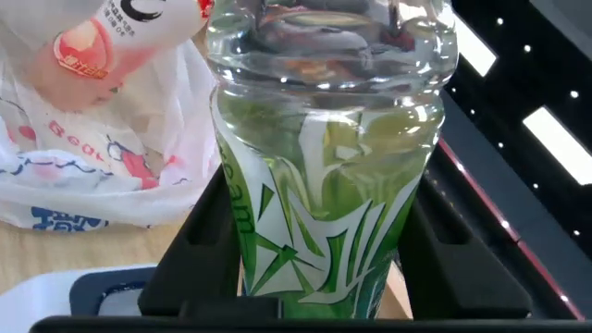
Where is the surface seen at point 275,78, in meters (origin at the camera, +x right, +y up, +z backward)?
(-0.004, 0.021, -0.072)

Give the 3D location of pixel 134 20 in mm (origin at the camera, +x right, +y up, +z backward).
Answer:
(-140, 128, -265)

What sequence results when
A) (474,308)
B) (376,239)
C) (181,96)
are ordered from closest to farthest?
(474,308), (376,239), (181,96)

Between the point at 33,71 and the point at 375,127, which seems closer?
the point at 375,127

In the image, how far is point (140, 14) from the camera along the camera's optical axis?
0.263m

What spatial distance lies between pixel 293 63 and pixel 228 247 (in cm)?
5.1

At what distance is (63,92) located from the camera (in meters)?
0.285

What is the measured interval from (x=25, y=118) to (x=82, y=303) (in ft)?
0.645

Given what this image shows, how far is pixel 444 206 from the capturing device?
0.297 feet

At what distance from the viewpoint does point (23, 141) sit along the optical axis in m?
0.238

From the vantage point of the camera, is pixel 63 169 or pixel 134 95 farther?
pixel 134 95

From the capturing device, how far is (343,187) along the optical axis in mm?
74

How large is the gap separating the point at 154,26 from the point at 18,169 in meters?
0.162

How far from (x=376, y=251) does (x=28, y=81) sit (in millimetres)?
348

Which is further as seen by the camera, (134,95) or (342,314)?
(134,95)

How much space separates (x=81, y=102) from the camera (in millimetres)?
297

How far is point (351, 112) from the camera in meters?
0.070

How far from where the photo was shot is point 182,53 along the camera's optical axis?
1.207 ft

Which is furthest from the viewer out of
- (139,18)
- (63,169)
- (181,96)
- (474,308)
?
(181,96)

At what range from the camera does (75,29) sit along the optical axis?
276mm

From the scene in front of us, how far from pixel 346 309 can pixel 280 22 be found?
8.4 cm

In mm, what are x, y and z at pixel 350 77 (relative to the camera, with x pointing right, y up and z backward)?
(13, 20, -70)

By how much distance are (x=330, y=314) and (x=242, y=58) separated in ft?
0.254
